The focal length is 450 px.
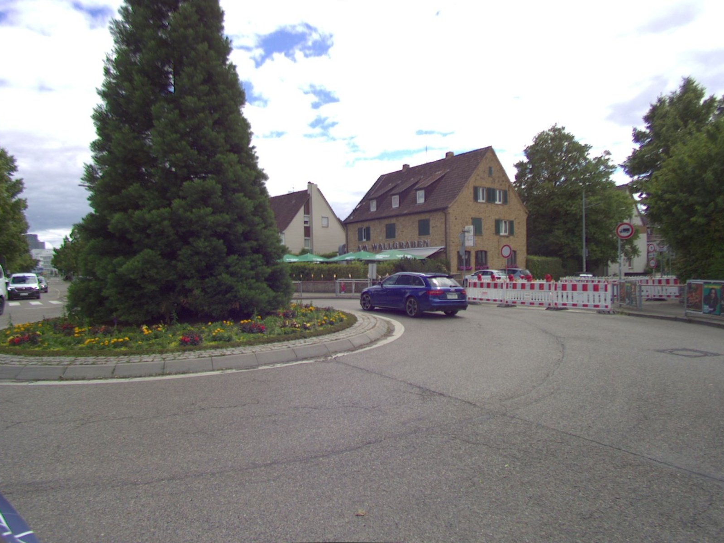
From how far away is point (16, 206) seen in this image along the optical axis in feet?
101

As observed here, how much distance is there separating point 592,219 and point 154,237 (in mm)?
46909

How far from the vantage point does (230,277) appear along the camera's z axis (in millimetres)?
10897

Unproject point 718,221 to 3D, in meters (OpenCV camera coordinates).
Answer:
(11.54, -1.56, 15.09)

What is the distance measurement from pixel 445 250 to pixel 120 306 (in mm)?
31304

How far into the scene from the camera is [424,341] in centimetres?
1001

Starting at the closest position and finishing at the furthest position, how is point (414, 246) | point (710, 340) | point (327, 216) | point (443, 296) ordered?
point (710, 340) → point (443, 296) → point (414, 246) → point (327, 216)

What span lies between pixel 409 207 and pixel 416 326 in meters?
31.1

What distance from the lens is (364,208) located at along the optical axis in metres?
49.4

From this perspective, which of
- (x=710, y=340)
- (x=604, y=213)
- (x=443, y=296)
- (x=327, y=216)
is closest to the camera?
(x=710, y=340)

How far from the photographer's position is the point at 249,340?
29.7 ft

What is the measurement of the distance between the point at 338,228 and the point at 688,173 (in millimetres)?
45517

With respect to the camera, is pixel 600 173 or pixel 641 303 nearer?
pixel 641 303

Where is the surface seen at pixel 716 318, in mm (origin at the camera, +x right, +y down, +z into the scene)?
(9338, 1203, 12277)

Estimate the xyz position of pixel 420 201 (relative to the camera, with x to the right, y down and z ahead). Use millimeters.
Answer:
(5378, -6256, 41847)

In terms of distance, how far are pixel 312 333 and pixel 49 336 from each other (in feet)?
17.9

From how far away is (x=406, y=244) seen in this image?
41658 mm

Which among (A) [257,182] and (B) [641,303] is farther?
(B) [641,303]

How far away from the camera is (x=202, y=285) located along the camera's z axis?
1060 centimetres

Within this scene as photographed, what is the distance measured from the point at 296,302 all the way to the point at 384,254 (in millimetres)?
31442

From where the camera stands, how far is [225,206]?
11020 mm

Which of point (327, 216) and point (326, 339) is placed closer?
point (326, 339)

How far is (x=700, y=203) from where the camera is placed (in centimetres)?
1544
